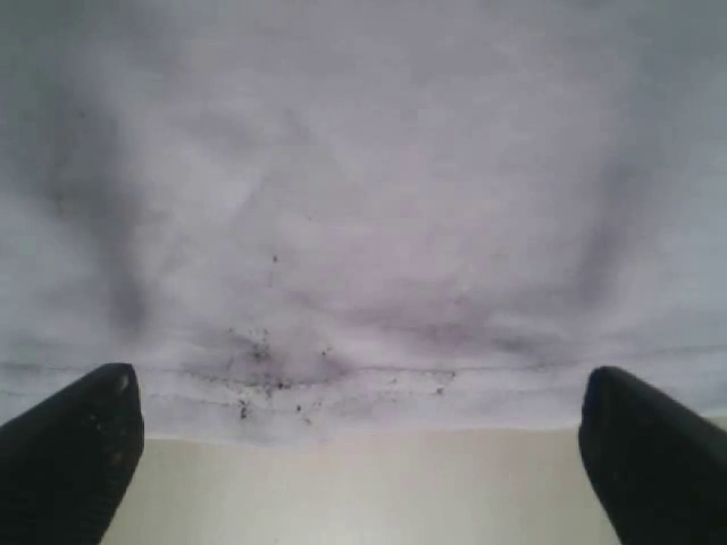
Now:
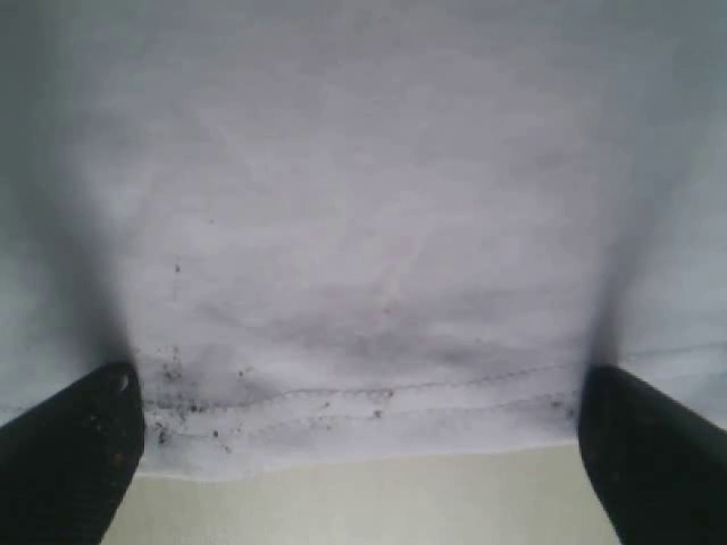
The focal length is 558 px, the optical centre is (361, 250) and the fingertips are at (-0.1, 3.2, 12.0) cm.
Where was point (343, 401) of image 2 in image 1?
[409, 378]
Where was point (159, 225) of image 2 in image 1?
[262, 218]
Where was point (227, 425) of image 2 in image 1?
[310, 400]
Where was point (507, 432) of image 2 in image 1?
[554, 412]
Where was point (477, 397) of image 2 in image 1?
[531, 381]
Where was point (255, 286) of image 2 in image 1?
[342, 277]
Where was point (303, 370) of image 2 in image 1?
[379, 351]
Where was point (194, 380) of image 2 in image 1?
[280, 360]
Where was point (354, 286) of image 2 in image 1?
[430, 279]
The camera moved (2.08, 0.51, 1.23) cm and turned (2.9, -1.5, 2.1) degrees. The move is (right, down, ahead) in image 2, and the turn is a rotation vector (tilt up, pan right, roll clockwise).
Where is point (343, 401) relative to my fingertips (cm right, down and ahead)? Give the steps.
In image 1: (409, 378)
Lens distortion: small
Corrected for the turn = (409, 378) rotated by (-2.9, 1.5, -2.1) degrees = (430, 406)
Parallax in x = 430 - 343 = 87 px
Pixels from centre = 430 - 361 = 69 px
Depth = (focal length * move right - pixels from centre * move ahead) / parallax = (558 * 2.08 - 69 * 1.23) / 87 = (1160.64 - 84.87) / 87 = 1075.77 / 87 = 12.4 cm
Right of the camera = (x - centre x) * depth / focal length = (343 - 361) * 12.4 / 558 = -0.4 cm
Down from the camera = (y - centre y) * depth / focal length = (401 - 250) * 12.4 / 558 = 3.4 cm
Offset = (right, down, depth) - fingertips = (-0.4, 3.4, 12.4) - (-0.1, 3.2, 12.0) = (-0.3, 0.2, 0.4) cm
Would closing now pinch that exact spot? yes
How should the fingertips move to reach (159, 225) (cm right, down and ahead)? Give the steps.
In image 1: (262, 218)
Lens distortion: small
Corrected for the turn = (262, 218) rotated by (-2.9, 1.5, -2.1) degrees = (277, 250)
Parallax in x = 277 - 159 = 118 px
Pixels from centre = 277 - 361 = -84 px
Depth = (focal length * move right - pixels from centre * move ahead) / parallax = (558 * 2.08 - (-84) * 1.23) / 118 = (1160.64 - (-103.32)) / 118 = 1263.96 / 118 = 10.7 cm
Right of the camera = (x - centre x) * depth / focal length = (159 - 361) * 10.7 / 558 = -3.9 cm
Down from the camera = (y - centre y) * depth / focal length = (225 - 250) * 10.7 / 558 = -0.5 cm
Offset = (right, down, depth) - fingertips = (-3.9, -0.5, 10.7) - (-0.1, 3.2, 12.0) = (-3.8, -3.7, -1.3) cm
Would closing now pinch that exact spot? no
